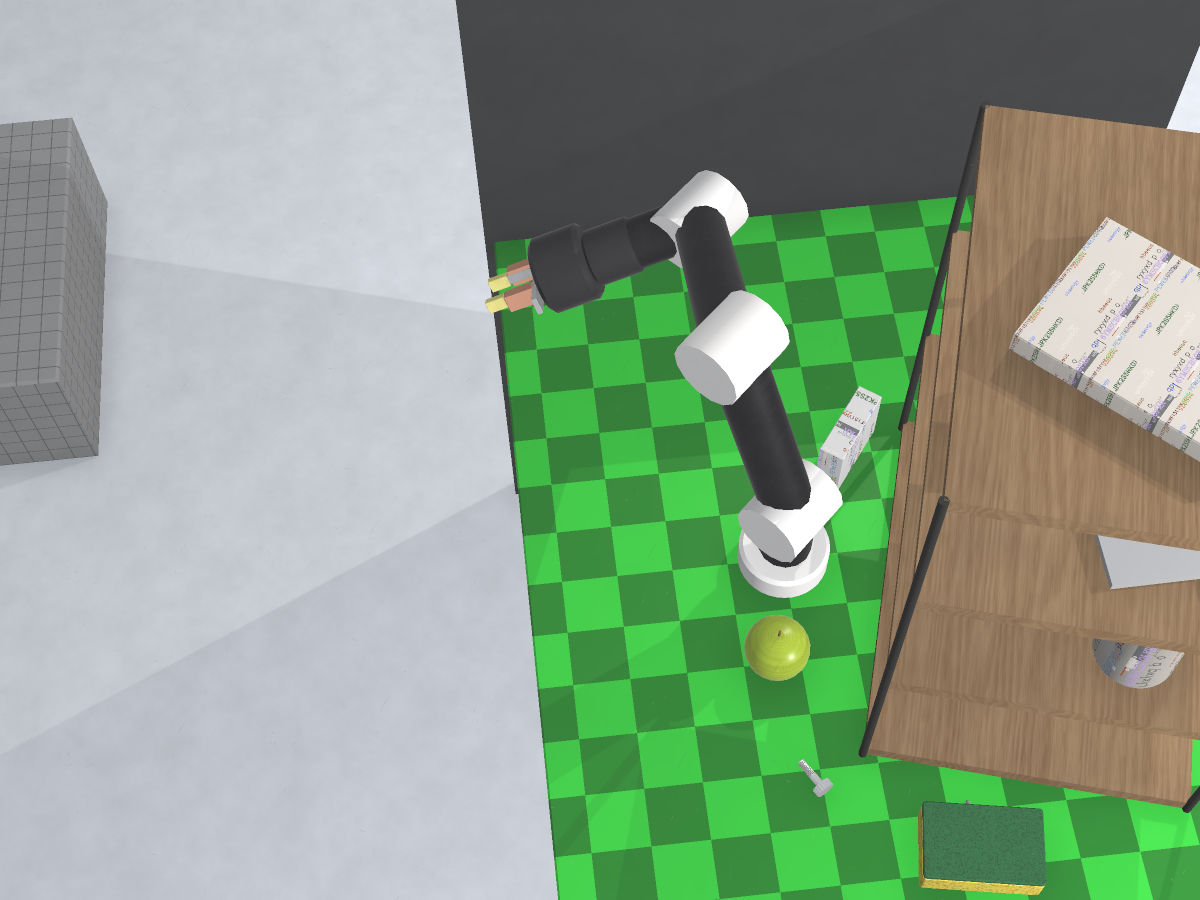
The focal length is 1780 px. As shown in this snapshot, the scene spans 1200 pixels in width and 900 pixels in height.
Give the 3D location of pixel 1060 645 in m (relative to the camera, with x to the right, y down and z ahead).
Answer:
(0.414, 0.176, 1.600)

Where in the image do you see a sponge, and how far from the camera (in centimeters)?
(981,848), 166.2 centimeters

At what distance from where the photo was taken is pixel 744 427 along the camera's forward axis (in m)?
1.643

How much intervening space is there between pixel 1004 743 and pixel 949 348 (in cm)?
42.4

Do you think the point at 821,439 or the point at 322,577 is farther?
the point at 322,577

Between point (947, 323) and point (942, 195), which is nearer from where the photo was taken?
point (947, 323)

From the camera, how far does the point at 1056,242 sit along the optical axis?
55.15 inches

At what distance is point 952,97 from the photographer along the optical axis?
1928mm

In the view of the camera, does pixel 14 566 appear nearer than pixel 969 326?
No

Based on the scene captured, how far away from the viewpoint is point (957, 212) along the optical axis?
1.591 meters

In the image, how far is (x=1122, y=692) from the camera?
1.576 m

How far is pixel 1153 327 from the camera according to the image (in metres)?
1.337

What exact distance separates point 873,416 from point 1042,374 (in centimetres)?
53.9

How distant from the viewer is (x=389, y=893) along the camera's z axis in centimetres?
230.8

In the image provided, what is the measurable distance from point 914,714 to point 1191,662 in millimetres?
281

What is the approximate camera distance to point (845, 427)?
1.848 meters

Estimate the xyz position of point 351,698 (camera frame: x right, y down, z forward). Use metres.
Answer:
(-0.342, 0.342, 2.443)

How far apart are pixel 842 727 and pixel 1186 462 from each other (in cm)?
56.4
